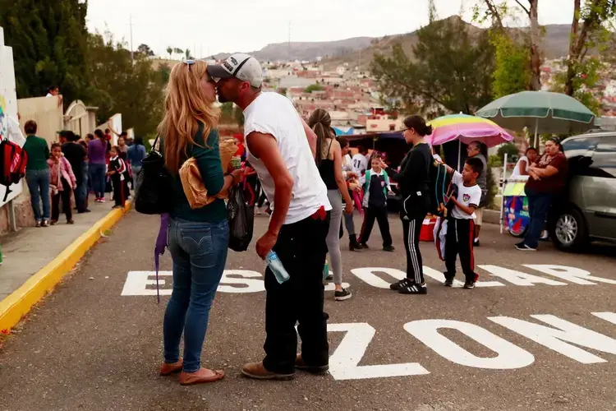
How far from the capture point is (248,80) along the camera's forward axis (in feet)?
12.1

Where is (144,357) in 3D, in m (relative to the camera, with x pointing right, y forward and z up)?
(-1.15, 4.50, -1.07)

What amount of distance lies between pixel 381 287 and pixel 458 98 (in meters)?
30.2

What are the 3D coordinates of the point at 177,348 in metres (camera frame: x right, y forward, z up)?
(-0.83, 4.10, -0.92)

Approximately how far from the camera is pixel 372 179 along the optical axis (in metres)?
9.66

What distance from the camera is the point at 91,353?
4.61 m

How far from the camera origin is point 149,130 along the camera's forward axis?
40.7 meters

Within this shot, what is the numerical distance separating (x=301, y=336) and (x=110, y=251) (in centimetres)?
561

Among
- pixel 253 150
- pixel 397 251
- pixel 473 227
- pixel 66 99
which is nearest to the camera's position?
pixel 253 150

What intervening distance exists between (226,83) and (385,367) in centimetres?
216

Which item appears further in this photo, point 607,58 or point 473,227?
point 607,58

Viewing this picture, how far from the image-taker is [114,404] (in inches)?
145

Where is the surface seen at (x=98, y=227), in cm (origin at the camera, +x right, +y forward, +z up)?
(-342, 1047, -36)

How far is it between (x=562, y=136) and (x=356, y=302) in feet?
57.2

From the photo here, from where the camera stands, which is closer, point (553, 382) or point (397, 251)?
point (553, 382)

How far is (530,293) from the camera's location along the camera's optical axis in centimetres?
673

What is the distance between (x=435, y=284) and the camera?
7.04m

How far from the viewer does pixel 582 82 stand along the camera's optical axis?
16.8 m

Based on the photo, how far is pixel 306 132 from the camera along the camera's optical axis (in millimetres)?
4293

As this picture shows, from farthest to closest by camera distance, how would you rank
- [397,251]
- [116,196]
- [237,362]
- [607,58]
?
1. [607,58]
2. [116,196]
3. [397,251]
4. [237,362]

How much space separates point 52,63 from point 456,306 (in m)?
17.4

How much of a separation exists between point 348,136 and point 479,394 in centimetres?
1857
